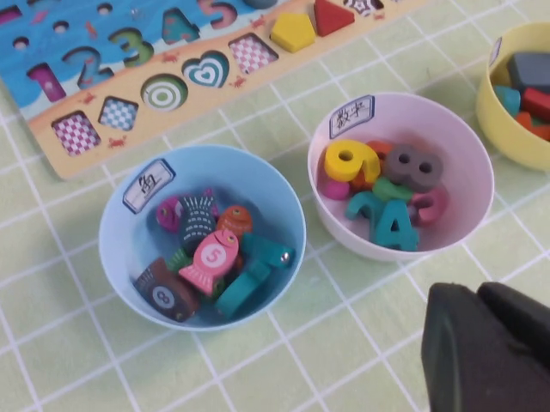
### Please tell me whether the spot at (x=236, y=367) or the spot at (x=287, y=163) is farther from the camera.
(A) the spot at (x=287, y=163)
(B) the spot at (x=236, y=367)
A

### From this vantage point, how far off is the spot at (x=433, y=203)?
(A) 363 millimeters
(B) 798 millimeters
A

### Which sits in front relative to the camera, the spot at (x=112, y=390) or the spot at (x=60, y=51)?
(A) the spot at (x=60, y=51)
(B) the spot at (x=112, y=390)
B

